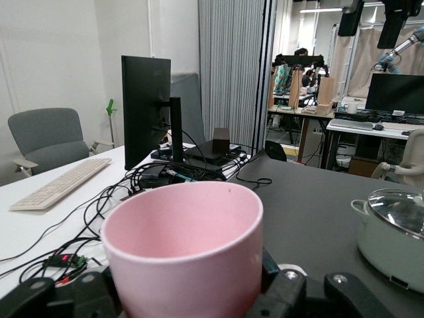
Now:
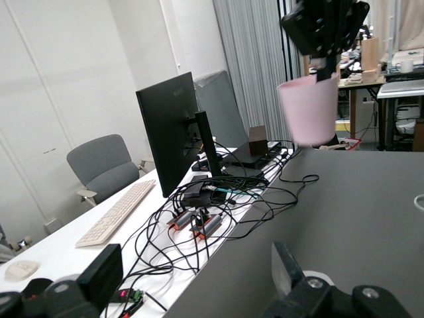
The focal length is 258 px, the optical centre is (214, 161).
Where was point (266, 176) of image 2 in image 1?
[224, 173]
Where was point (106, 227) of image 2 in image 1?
[51, 194]
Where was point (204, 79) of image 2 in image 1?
[175, 76]
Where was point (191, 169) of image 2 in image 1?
[150, 156]
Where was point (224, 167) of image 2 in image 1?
[184, 159]
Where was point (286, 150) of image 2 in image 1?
[245, 154]
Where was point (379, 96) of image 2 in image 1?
[328, 127]
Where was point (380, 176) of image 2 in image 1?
[323, 188]
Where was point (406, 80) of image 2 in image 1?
[350, 119]
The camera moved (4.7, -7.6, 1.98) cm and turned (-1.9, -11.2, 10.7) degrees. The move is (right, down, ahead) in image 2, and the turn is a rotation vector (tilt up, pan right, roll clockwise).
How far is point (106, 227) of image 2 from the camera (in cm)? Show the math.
Match in image 1: (51, 194)
Lens distortion: small
Without the rotation = (51, 194) rotated by (1.9, 11.2, -10.7) degrees = (122, 205)
Parallax in y = 205 - 227 = -22 px
Pixels from centre = 205 - 161 = 44 px
Depth = (focal length * move down - pixels from centre * move ahead) / parallax = (258 * (-7.6) - 44 * 1.98) / (-22) = (-1960.8 - 87.12) / (-22) = -2047.92 / (-22) = 93.1 cm
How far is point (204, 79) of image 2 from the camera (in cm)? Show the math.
Match in image 1: (175, 76)
Lens distortion: small
Without the rotation = (175, 76) rotated by (1.9, 11.2, -10.7) degrees = (210, 72)
Parallax in y = 72 - 79 = -7 px, too small to triangulate
Depth by eye ≈ 225.8 cm
